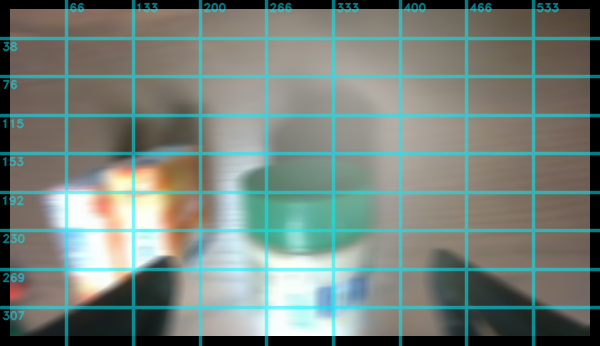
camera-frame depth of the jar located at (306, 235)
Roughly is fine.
123 mm
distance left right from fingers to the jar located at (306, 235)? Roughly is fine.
4 mm to the right
